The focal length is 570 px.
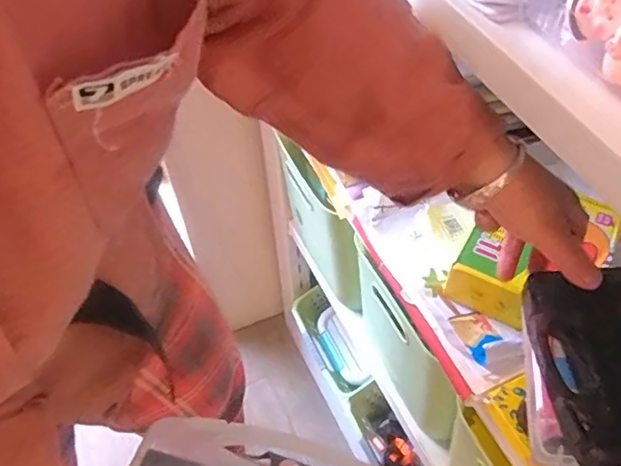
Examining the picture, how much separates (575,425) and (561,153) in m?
0.169

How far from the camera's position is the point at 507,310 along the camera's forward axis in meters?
0.477

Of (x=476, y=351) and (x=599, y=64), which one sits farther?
(x=476, y=351)

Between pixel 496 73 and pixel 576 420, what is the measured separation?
212 millimetres

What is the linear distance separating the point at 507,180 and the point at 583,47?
0.292 feet

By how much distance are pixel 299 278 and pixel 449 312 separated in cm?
54.7

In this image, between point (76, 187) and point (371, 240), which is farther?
point (371, 240)

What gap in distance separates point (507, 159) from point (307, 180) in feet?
1.190

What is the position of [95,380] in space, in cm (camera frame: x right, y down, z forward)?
(-13.7, 9.9, 40.8)

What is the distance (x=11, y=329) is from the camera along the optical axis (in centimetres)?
26.3

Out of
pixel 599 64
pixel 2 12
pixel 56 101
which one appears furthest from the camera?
pixel 599 64

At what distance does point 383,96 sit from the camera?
0.336 m

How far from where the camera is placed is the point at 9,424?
1.169ft

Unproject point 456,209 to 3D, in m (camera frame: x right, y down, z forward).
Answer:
(0.151, -0.024, 0.567)

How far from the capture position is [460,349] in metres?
0.468

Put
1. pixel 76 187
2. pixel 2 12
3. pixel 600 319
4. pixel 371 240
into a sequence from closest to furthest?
pixel 2 12, pixel 76 187, pixel 600 319, pixel 371 240

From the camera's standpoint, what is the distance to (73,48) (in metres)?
0.218

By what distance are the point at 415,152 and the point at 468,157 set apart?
1.27 inches

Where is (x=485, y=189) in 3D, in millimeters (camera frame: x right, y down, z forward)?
(111, -27, 349)

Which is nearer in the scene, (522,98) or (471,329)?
(522,98)

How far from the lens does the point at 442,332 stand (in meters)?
0.479

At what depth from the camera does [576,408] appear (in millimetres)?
326

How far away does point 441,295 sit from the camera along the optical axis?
0.511 metres
